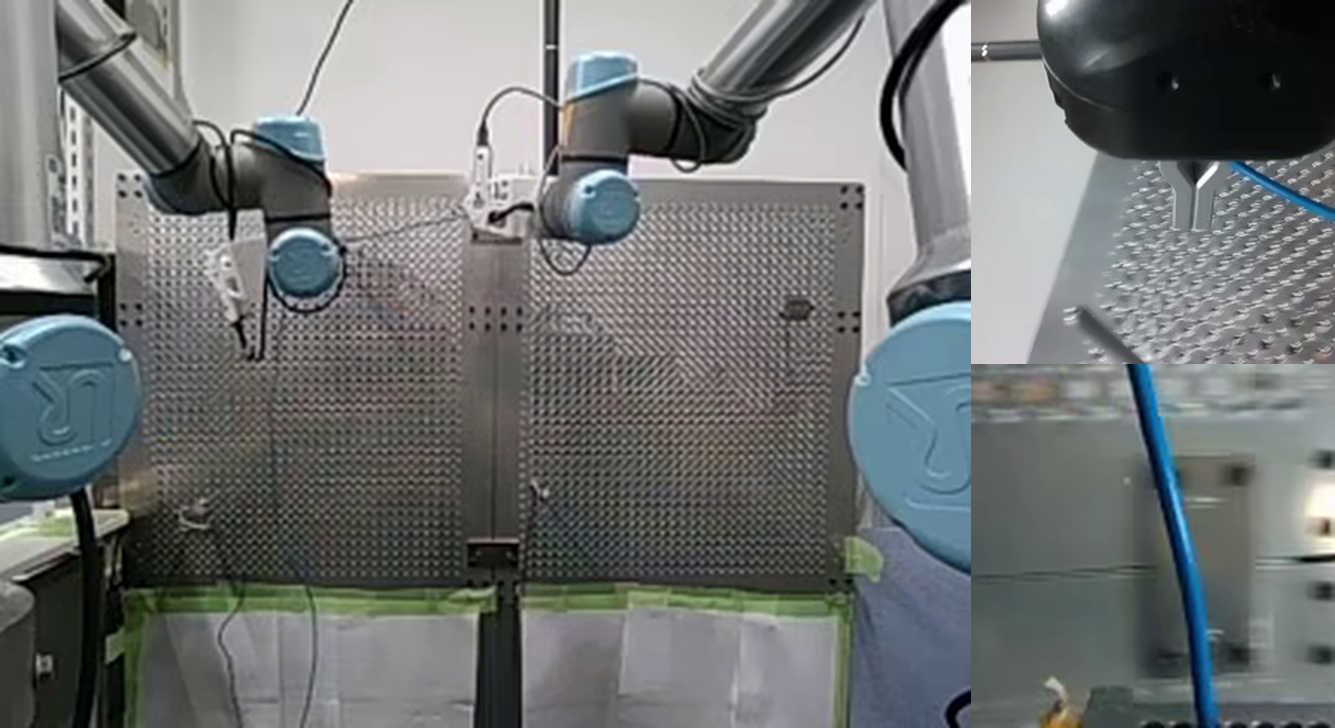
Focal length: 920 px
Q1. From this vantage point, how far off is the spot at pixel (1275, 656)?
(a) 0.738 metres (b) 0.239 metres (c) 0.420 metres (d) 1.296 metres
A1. c

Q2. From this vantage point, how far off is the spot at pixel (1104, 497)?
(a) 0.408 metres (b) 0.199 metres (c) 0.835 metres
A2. a

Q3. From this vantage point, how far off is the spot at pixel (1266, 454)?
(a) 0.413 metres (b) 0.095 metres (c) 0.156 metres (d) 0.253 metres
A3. a

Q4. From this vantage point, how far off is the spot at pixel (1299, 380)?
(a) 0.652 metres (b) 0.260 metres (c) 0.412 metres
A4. c

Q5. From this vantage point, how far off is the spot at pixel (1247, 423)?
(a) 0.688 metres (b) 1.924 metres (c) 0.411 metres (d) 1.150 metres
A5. c

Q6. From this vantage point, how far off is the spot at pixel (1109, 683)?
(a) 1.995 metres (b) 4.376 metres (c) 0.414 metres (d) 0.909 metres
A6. c

